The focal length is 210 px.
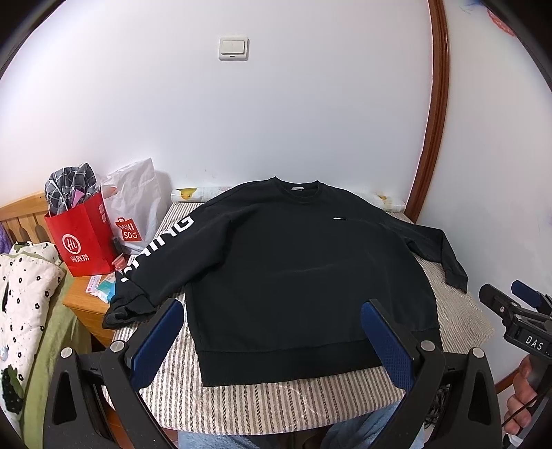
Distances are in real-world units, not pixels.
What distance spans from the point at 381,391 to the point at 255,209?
555mm

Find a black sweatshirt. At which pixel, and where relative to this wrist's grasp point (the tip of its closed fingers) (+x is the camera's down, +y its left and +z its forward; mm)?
(293, 262), offset (15, -46, 335)

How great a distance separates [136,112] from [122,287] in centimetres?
56.8

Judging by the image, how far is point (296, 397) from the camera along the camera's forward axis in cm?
24.4

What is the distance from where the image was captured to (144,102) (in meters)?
0.495

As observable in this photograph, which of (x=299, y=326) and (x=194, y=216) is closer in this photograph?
(x=299, y=326)

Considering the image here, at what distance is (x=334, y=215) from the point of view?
661 mm

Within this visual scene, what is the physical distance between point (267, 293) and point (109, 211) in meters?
0.592

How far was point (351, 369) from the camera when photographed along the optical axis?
0.272m

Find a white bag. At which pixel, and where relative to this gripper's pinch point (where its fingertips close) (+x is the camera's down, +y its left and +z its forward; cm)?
(135, 204), offset (-14.7, 43.8, 43.7)

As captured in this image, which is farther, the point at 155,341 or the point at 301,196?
the point at 301,196

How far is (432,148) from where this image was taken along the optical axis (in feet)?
2.127

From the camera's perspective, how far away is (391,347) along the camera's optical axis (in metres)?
0.071

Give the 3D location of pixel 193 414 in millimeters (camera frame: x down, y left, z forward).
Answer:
(241, 110, 203)

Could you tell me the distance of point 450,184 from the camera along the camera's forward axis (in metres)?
0.608

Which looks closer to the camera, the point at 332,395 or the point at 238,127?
the point at 332,395

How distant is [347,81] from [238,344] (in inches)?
31.14

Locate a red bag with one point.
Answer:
(82, 238)

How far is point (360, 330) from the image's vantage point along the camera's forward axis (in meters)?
0.324

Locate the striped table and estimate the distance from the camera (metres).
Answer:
(262,404), 0.232 metres

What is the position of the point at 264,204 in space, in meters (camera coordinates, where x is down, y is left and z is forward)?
(-0.110, 0.026, 0.658)
